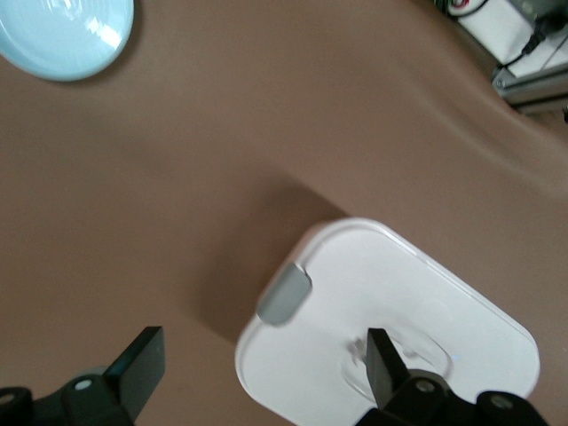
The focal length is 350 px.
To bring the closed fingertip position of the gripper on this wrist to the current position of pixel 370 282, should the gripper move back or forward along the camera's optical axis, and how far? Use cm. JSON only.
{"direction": "forward", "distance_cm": 19.6}

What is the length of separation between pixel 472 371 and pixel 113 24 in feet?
1.973

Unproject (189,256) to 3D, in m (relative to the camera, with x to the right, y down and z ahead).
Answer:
(-0.140, 0.056, 0.495)

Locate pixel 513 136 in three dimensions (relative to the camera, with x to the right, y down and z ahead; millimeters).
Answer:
(343, -122, 516)

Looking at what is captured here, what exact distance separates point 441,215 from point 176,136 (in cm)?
40.6

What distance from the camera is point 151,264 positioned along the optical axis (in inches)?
19.32

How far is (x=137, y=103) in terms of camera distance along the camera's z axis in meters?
0.455

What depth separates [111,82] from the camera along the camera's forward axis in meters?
0.448

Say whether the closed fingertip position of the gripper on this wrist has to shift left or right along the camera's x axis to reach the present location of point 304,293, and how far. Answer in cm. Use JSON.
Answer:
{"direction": "right", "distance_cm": 2.9}

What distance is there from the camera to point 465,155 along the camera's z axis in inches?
20.21

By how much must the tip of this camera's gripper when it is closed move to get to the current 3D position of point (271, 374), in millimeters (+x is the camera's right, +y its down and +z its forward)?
(-7, 107, 203)

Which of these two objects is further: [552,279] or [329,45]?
[552,279]

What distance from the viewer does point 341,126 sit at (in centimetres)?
48.8

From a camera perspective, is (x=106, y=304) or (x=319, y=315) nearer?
(x=319, y=315)

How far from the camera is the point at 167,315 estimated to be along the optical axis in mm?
505

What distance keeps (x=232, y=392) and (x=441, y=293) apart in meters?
0.358

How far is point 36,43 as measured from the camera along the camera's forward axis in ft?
1.399

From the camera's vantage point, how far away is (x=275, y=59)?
46.5cm

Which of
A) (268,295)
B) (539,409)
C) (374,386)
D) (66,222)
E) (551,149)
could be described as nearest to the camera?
(374,386)

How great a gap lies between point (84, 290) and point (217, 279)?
18.8 centimetres

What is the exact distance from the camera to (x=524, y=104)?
48.7 centimetres

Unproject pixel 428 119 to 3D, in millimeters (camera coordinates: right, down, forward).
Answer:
(206, -142, 499)

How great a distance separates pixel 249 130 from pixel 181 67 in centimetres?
12.0

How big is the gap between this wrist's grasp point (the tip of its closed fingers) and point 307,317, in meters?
0.203

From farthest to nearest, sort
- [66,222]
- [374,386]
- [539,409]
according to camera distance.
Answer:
1. [539,409]
2. [66,222]
3. [374,386]

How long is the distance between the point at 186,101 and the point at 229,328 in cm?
33.3
